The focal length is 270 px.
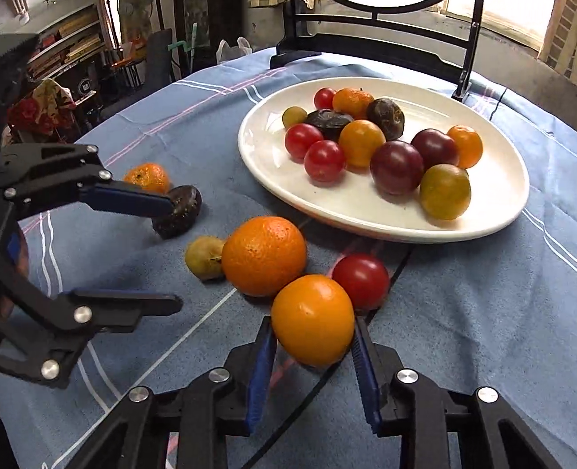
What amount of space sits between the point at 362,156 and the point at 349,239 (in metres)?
0.066

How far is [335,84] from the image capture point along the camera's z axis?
28.5 cm

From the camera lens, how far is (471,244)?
15.5 centimetres

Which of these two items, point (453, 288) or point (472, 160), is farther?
point (472, 160)

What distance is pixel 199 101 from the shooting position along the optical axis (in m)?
0.362

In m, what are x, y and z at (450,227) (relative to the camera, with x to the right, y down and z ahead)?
(0.106, -0.006, 0.157)

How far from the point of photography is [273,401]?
0.112m

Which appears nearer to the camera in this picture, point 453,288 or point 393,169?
point 453,288

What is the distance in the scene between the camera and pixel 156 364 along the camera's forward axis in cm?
12.6

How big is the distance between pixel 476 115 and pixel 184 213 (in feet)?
0.982

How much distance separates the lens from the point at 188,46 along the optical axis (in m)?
1.373

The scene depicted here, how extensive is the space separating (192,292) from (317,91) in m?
0.250

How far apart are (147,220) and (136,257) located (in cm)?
3.8

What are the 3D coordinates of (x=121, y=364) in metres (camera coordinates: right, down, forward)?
(-0.100, 0.073, 0.125)

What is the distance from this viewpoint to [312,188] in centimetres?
19.7

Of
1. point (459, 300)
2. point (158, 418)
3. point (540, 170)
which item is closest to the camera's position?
point (158, 418)

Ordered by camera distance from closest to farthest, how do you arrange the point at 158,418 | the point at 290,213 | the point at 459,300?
the point at 158,418 → the point at 459,300 → the point at 290,213

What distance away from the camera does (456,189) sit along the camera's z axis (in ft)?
0.470

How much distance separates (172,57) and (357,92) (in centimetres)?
199.3

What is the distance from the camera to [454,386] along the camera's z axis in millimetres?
102

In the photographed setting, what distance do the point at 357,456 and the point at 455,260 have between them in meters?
0.124

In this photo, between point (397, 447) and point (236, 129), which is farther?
point (236, 129)

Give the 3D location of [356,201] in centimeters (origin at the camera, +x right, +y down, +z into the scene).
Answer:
(4.7, -2.3, 18.5)
